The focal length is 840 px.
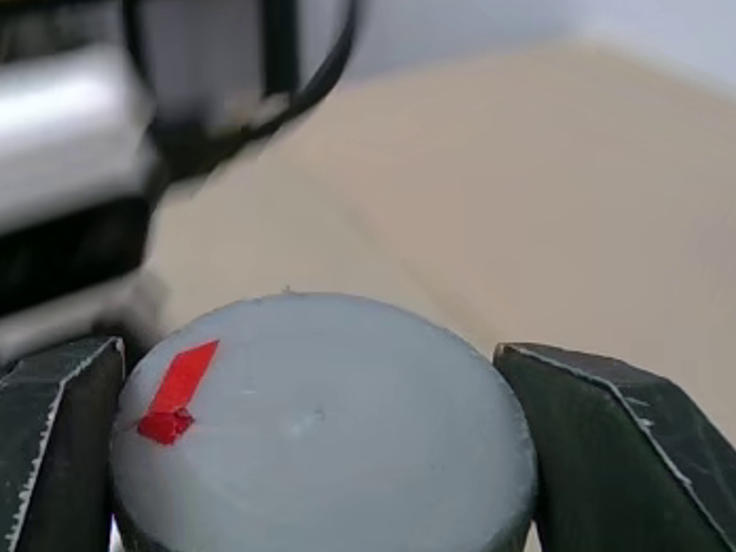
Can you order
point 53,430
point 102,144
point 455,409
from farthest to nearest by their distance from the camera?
point 102,144
point 455,409
point 53,430

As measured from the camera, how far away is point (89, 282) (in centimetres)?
16.5

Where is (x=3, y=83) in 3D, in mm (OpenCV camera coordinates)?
(-67, -36, 147)

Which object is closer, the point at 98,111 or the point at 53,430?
the point at 53,430

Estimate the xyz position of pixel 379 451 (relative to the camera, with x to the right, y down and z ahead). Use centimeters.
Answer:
(0.1, 1.9, 8.9)

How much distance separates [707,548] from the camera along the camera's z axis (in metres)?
0.066

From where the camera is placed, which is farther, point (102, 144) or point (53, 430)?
point (102, 144)

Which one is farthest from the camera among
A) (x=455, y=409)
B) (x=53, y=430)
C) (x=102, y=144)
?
(x=102, y=144)

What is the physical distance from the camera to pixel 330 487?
8.4cm

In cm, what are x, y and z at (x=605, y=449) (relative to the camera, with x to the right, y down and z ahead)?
(2.2, 1.6, 8.0)

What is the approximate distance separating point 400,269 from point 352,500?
0.436 m

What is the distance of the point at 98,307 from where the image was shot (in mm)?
172

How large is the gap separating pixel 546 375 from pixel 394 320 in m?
0.022

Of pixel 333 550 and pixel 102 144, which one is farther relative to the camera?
pixel 102 144

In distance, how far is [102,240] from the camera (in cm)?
15.8

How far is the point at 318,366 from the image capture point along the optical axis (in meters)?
0.100

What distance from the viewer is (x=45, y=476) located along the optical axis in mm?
65

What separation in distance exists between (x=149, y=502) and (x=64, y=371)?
0.016 metres

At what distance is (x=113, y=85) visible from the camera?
0.494 feet

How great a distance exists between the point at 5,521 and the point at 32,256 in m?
0.101

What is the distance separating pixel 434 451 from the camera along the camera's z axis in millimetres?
90

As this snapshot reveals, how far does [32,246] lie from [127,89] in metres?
0.034

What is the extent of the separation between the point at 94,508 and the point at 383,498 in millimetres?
29
